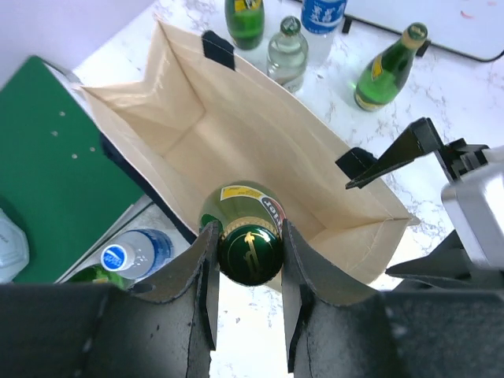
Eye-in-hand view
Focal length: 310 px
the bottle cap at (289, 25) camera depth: 40.7 centimetres
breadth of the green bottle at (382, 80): 5.2 centimetres
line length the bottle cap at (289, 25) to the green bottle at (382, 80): 16.4 centimetres
